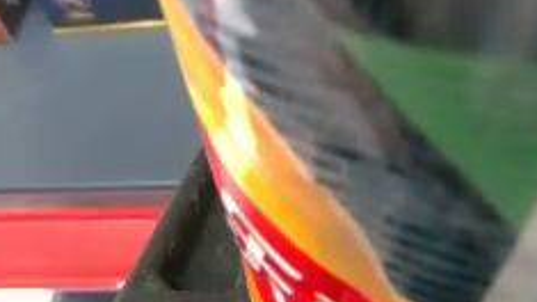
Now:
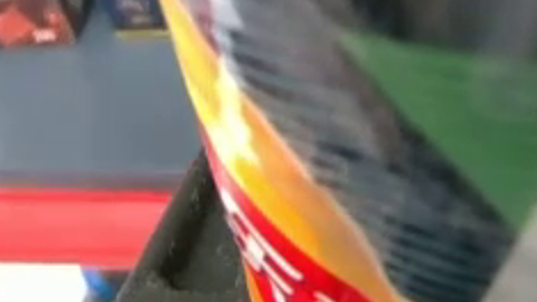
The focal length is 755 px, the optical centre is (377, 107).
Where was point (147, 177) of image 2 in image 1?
[93, 192]
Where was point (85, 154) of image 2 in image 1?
[25, 168]
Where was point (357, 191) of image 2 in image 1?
on the gripper
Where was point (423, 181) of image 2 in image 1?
on the gripper
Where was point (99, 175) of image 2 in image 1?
[40, 191]
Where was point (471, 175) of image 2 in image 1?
on the gripper
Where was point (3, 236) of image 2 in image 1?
out of view
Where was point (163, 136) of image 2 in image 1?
[110, 145]
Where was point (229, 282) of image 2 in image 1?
on the gripper
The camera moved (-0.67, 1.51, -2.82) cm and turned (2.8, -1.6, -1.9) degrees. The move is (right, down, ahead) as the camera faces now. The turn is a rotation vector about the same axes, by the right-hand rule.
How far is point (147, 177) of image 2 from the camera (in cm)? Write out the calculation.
Same point in image 1: (93, 192)
Lens distortion: small
Corrected for the turn = (93, 192) rotated by (-2.8, 1.6, 1.9) degrees = (112, 219)
Shift in y = 219 - 177 = 42 px
Pixels from centre = 219 - 107 = 112 px
Depth = (focal length · move down - pixels from centre · move ahead) / shift = (755 · 1.51 - 112 · (-2.82)) / 42 = (1140.05 - (-315.84)) / 42 = 1455.89 / 42 = 34.7 cm
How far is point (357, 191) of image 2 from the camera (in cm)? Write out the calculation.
Same point in image 1: it moves with the camera, so can't triangulate
Estimated depth ≈ 4.7 cm
